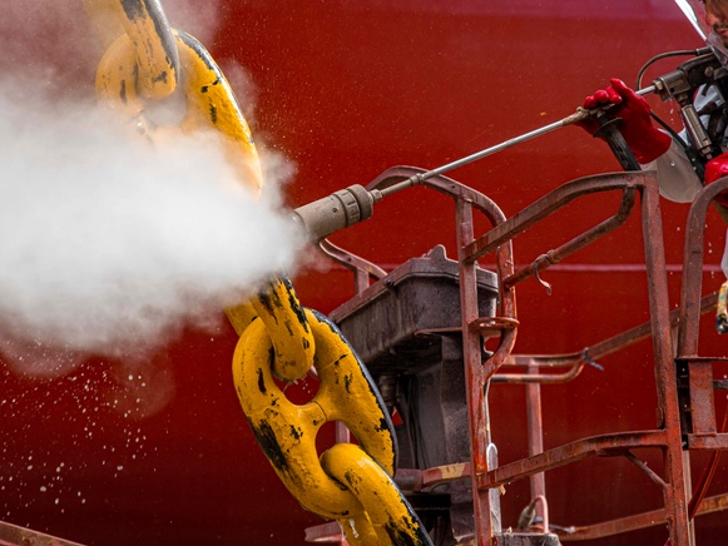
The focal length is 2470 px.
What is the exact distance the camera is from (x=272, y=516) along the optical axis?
370 inches

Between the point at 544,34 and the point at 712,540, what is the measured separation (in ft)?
7.33

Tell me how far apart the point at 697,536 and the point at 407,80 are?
229 cm

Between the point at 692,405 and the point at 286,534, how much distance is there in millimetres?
4428

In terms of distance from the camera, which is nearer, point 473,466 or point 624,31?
point 473,466

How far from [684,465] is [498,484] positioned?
63 cm

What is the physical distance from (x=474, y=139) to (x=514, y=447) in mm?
1202

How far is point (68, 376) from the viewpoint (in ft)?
29.6

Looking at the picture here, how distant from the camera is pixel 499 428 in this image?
31.3 ft

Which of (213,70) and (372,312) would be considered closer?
(213,70)

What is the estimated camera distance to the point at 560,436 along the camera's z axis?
9683 mm

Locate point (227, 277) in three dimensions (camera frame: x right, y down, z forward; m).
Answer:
(-0.18, 0.01, 3.27)

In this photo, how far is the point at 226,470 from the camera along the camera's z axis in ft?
30.1

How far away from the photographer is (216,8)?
9238 mm

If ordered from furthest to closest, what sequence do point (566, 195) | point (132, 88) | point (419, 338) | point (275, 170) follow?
point (275, 170) → point (419, 338) → point (566, 195) → point (132, 88)

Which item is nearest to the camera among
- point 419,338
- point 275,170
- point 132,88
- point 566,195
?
point 132,88

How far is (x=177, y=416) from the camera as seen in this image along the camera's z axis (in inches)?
355

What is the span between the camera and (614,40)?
32.1 ft

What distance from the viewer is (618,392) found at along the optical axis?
9.67m

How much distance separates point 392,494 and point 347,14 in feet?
20.8

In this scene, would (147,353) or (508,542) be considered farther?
(147,353)

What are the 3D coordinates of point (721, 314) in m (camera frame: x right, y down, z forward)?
(1.09, 0.13, 7.56)

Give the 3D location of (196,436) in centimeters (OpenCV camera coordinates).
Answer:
(-62, 60, 907)
